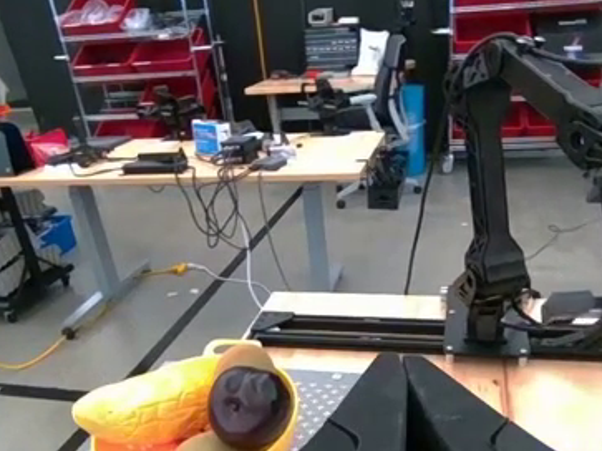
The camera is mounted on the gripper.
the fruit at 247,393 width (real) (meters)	0.054
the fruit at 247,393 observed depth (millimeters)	359
